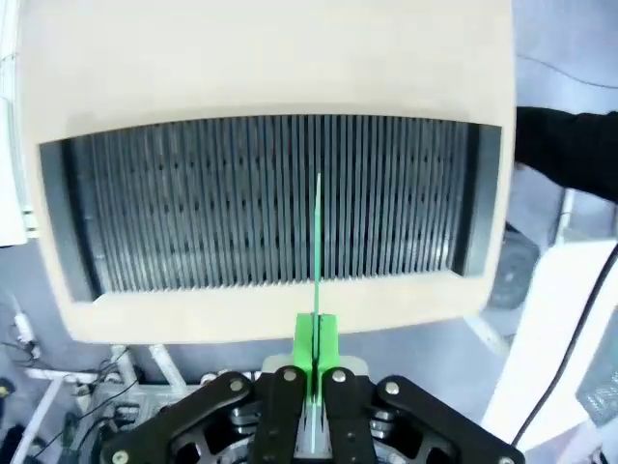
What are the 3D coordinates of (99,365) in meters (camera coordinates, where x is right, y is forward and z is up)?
(-1.062, 1.453, -0.632)

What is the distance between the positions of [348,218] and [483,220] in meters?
0.15

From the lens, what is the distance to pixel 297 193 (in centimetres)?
34.3

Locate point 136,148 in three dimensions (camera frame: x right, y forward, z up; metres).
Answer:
(-0.169, 0.302, 0.091)

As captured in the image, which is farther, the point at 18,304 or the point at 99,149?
the point at 18,304

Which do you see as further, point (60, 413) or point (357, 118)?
point (60, 413)

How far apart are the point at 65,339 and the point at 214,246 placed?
160.3cm

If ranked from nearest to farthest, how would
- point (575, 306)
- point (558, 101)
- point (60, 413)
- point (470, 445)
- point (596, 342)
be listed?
point (470, 445), point (575, 306), point (596, 342), point (558, 101), point (60, 413)

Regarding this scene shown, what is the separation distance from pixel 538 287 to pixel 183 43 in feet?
1.98

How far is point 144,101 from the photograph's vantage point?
1.001 feet

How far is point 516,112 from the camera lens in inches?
39.80

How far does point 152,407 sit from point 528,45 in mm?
2310

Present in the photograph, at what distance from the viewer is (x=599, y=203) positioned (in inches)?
57.59

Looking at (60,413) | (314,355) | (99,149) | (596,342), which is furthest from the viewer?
(60,413)

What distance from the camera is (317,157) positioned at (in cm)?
33.1

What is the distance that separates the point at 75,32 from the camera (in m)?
0.26

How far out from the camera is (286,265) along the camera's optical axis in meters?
0.37

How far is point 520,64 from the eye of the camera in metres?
1.18

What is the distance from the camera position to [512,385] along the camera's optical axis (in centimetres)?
56.2

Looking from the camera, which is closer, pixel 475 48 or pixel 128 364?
pixel 475 48

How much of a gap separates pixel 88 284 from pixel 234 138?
221mm

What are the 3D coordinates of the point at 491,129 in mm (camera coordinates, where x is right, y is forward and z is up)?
(193, 318, 119)

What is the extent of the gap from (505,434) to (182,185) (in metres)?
0.86
